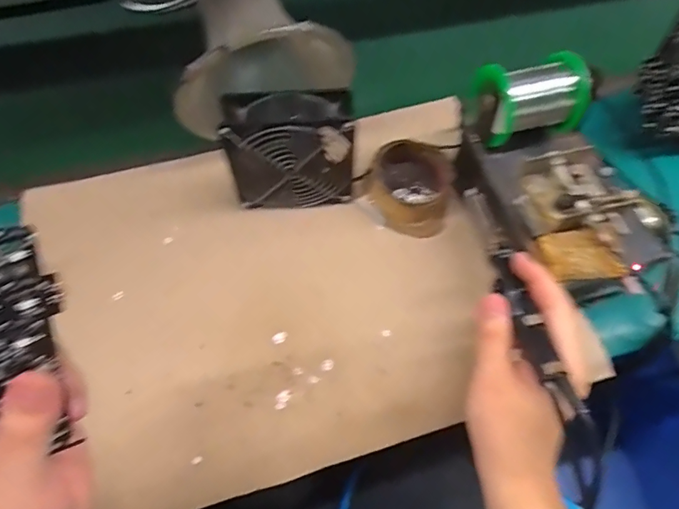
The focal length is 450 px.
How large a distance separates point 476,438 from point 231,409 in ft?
0.645

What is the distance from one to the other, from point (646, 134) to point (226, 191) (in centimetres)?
47.0

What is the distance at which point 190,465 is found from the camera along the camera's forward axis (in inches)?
14.19

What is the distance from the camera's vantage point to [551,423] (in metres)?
0.301

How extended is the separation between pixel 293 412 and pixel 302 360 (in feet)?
0.144

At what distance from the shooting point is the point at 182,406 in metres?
0.378

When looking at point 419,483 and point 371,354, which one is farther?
point 419,483

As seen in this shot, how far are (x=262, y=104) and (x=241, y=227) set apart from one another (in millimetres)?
130

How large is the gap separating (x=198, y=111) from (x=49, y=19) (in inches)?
17.80

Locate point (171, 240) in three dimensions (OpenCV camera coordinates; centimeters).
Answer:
(-17.2, -1.4, 46.2)

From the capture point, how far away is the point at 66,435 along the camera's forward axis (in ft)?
0.800

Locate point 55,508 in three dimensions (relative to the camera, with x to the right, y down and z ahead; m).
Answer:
(-0.142, 0.127, 0.227)

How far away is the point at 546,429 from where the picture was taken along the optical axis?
0.991 feet

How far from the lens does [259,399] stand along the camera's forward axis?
0.385m

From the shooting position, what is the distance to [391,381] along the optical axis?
398 mm

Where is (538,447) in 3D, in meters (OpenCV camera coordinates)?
(0.133, 0.129, 0.303)

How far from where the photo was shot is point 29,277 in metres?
0.215

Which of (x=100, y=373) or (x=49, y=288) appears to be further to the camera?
(x=100, y=373)

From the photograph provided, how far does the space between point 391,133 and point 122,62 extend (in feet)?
1.707

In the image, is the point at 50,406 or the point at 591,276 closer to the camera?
the point at 50,406

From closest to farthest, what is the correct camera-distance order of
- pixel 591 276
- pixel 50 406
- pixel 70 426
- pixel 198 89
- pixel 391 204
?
pixel 50 406 < pixel 70 426 < pixel 591 276 < pixel 198 89 < pixel 391 204

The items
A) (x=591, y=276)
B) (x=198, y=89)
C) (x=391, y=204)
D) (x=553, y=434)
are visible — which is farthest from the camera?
(x=391, y=204)

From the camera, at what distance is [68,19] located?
0.662 metres
